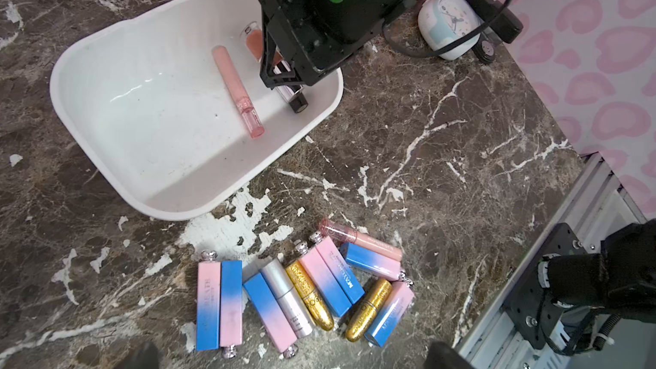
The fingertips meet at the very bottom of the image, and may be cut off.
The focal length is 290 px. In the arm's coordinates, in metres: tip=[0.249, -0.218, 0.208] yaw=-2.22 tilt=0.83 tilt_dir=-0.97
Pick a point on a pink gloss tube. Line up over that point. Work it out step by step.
Pink gloss tube: pixel (223, 60)
Where the gripper would land: (226, 314)
Gap right in the image ≈ -0.019 m
Gap up in the image ≈ 0.250 m
Image right, in the arm's axes = (cos(yaw), sin(yaw)) = (cos(-2.22), sin(-2.22)) = (-0.605, -0.797)
Image up, in the arm's axes = (-sin(yaw), cos(yaw)) = (0.797, -0.605)
Move = gap right · image right + gap up · image up = -0.019 · (-0.605, -0.797) + 0.250 · (0.797, -0.605) = (0.211, -0.136) m
Target = tip + move = (0.249, -0.218) + (0.211, -0.136) = (0.460, -0.354) m
Length of the move = √(0.211² + (-0.136)²) = 0.251 m
Lined up before the move (within 0.02 m)? 0.251 ≥ 0.02, so no
